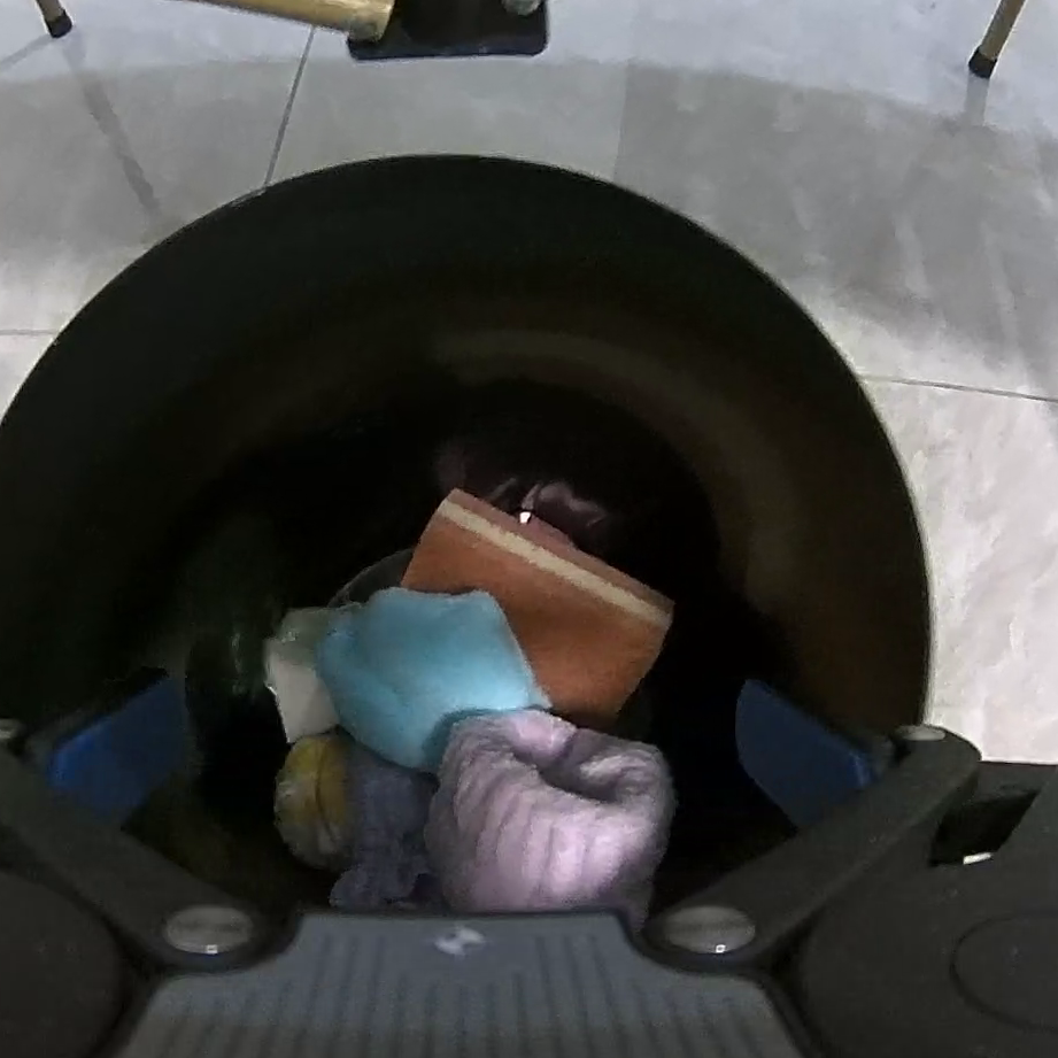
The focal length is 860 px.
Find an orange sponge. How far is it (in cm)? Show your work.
Position in the image: (542, 603)
Endpoints: (421, 537), (646, 674)
Size in pixels = √((646 - 421)² + (674 - 537)²) = 263 px
Real size ≈ 9.8 cm
Distance = focal length · real size / size in pixels = 860 · 9.8 / 263 = 32.0 cm
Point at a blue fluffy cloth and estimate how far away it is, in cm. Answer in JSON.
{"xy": [422, 672], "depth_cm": 27.9}
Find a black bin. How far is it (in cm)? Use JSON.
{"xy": [60, 385], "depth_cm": 19.1}
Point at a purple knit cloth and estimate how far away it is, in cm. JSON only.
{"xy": [554, 810], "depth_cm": 21.5}
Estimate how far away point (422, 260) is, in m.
0.231
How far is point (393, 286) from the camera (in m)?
0.240
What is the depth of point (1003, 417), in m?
0.465
